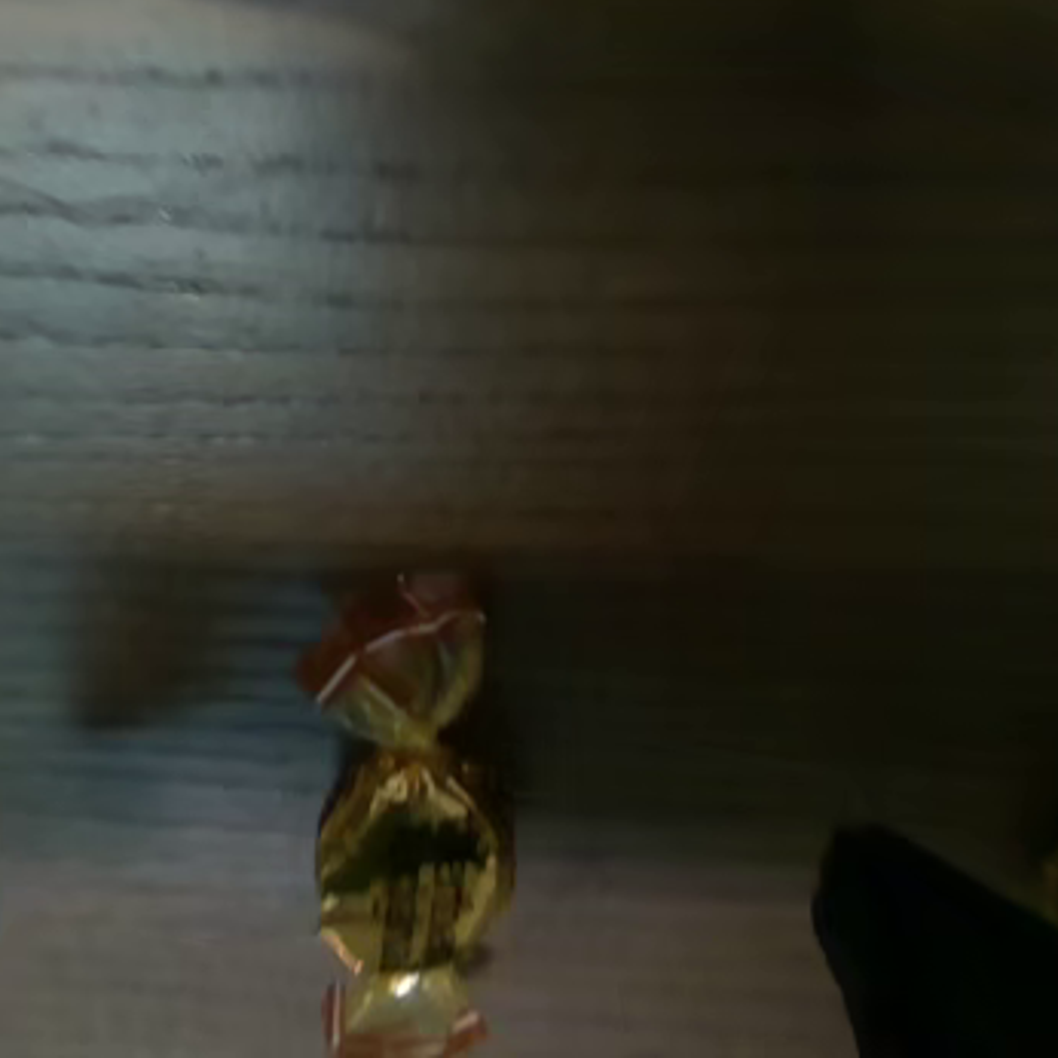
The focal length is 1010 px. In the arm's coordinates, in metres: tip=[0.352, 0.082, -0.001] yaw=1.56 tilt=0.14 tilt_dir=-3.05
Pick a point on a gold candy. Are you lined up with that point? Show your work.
Gold candy: pixel (411, 799)
Where the gripper would land: (416, 824)
Gap right in the image ≈ 0.000 m
Gap up in the image ≈ 0.002 m
Image right, in the arm's axes = (cos(yaw), sin(yaw)) = (cos(1.56), sin(1.56)) = (0.011, 1.000)
Image up, in the arm's axes = (-sin(yaw), cos(yaw)) = (-1.000, 0.011)
Move = gap right × image right + gap up × image up = 0.000 × (0.011, 1.000) + 0.002 × (-1.000, 0.011) = (-0.002, 0.000) m
Target = tip + move = (0.352, 0.082) + (-0.002, 0.000) = (0.350, 0.082) m
Length of the move = √((-0.002)² + 0.000²) = 0.002 m
Lined up (within 0.02 m)? 0.002 < 0.02, so yes
